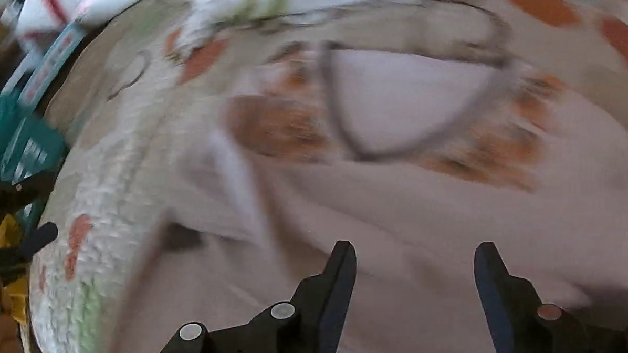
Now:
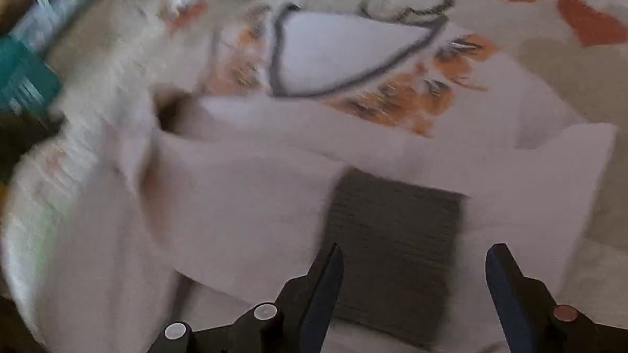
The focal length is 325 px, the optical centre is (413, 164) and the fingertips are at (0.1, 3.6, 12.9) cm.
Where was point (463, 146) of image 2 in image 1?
[565, 197]
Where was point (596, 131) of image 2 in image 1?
out of view
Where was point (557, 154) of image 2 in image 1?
out of view
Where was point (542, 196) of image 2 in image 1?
out of view
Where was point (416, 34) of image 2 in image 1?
[485, 74]
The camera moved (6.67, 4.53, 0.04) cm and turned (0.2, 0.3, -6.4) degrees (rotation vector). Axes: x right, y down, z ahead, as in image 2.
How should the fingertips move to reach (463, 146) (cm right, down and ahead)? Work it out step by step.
Same point in image 1: (565, 197)
Lens distortion: too large to triangulate
Depth by eye ~ 20.2 cm
Right of the camera = (x - centre x) * depth / focal length = (463 - 413) * 20.2 / 325 = 3.1 cm
Down from the camera = (y - centre y) * depth / focal length = (146 - 164) * 20.2 / 325 = -1.1 cm
Offset = (right, down, depth) - fingertips = (3.1, -1.1, 20.2) - (0.1, 3.6, 12.9) = (3.0, -4.7, 7.3) cm
Is that point where the fingertips would close? no
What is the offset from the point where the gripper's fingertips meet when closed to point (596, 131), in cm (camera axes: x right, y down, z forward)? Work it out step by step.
Same point in image 1: out of view, so can't triangulate
Depth by eye ~ 19.1 cm
Right of the camera ~ 12.2 cm
Down from the camera ~ -2.2 cm
Offset = (right, down, depth) - fingertips = (12.2, -2.2, 19.1) - (0.1, 3.6, 12.9) = (12.1, -5.8, 6.2) cm
Is that point where the fingertips would close? no
